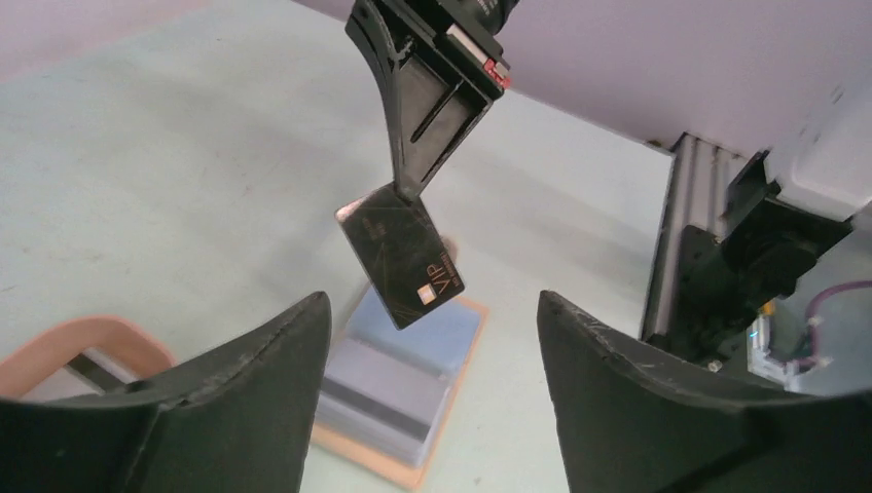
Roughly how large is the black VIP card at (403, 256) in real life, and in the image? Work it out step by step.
True span: about 8.3 cm
Opposite edges: (370, 193), (432, 309)
Span in the image = sqrt((432 - 370)^2 + (309 - 193)^2) = 132 px
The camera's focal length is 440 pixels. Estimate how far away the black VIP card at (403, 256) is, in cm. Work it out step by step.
Depth = focal length * true span / span in the image = 440 * 8.3 / 132 = 27.7 cm
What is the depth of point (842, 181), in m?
0.29
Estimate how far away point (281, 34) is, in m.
0.62
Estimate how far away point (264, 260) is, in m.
0.39
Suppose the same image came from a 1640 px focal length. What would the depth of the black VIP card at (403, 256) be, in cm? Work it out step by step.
Depth = focal length * true span / span in the image = 1640 * 8.3 / 132 = 103.1 cm
